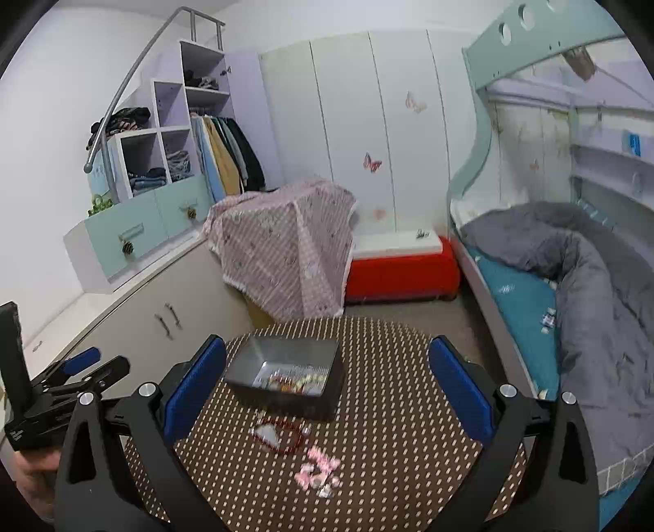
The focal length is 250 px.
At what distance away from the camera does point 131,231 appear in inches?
30.30

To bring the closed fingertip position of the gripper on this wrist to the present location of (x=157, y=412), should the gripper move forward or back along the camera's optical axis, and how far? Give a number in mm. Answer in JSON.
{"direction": "back", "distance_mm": 73}

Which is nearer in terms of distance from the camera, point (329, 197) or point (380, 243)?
point (329, 197)

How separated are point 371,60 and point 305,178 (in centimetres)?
95.6

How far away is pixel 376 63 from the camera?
1.202 metres

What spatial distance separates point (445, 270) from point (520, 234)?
0.516 metres

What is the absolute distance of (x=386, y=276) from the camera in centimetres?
149.3

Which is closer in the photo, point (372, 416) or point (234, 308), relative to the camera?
point (372, 416)

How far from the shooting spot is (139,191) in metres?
0.814

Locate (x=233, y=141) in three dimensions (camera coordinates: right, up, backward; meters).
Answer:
(-0.560, 0.763, -1.326)

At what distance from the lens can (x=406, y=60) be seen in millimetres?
1150

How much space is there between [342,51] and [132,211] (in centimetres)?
153.3

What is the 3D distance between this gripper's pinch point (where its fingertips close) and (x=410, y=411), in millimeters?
232

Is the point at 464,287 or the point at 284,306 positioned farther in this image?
the point at 464,287

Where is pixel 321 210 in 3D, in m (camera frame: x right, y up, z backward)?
(-0.021, 0.286, -1.265)

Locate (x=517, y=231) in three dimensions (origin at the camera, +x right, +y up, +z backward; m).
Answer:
(0.998, 0.188, -1.029)

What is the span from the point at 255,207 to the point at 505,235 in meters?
1.239

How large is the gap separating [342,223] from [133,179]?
112.9 cm

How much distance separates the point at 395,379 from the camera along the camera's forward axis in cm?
32.4

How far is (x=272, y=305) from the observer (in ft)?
4.037

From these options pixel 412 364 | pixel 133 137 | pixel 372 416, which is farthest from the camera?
pixel 133 137

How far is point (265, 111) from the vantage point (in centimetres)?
142.4

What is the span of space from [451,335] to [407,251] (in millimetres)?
558

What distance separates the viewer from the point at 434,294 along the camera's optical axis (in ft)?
4.888

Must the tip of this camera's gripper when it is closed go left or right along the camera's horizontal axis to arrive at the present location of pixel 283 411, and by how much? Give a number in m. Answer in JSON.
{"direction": "left", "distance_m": 0.057}

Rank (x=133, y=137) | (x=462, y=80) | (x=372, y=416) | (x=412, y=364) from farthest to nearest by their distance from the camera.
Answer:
(x=462, y=80), (x=133, y=137), (x=412, y=364), (x=372, y=416)

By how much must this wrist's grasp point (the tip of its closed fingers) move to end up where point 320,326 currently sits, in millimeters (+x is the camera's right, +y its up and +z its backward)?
(-11, -75, -339)
